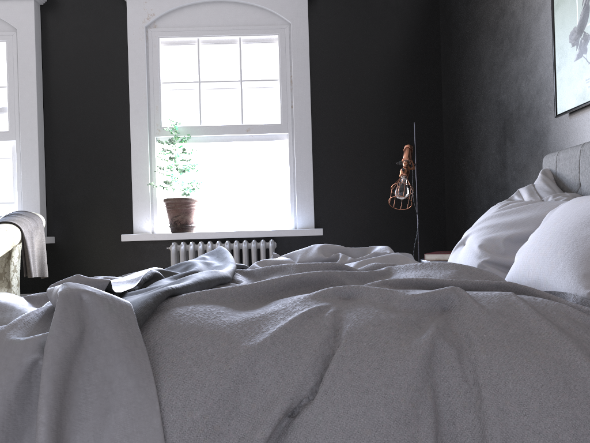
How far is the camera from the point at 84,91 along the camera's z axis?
532 centimetres

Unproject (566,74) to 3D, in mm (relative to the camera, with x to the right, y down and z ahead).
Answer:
(1553, -896, 2920)

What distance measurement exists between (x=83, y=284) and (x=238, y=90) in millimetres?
4173

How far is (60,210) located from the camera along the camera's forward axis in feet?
17.4

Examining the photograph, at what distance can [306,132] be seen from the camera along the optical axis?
205 inches

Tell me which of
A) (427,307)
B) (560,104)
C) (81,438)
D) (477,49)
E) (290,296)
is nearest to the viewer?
(81,438)

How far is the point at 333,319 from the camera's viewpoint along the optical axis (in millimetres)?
1358

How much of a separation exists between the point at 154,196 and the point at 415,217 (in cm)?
271

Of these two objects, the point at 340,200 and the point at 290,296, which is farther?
the point at 340,200

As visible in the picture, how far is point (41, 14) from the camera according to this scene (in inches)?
209

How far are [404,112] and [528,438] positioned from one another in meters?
4.64

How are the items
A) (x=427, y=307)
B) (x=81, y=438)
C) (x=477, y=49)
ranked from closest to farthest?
(x=81, y=438), (x=427, y=307), (x=477, y=49)

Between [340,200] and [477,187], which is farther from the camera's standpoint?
[340,200]

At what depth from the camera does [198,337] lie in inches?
50.6

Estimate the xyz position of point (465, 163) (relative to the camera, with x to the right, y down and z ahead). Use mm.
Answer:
(1583, -631, 4734)

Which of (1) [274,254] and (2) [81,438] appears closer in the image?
(2) [81,438]

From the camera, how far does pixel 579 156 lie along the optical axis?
103 inches

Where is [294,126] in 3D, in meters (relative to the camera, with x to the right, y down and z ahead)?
(-0.01, -1.07, 5.21)

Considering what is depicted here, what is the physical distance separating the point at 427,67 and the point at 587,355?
4.68 m

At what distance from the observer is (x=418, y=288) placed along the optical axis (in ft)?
5.59

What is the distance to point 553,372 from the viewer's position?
45.9 inches

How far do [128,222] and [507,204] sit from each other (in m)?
3.93

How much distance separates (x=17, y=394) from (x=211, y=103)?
4494 millimetres
